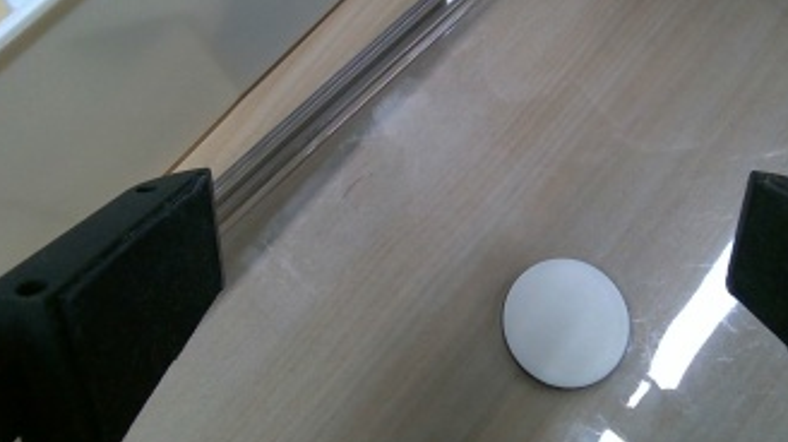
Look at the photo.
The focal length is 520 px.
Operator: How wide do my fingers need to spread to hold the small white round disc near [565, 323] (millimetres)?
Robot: My estimate is 35 millimetres.
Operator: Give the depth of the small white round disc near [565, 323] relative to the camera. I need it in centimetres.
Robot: About 14.7 centimetres.
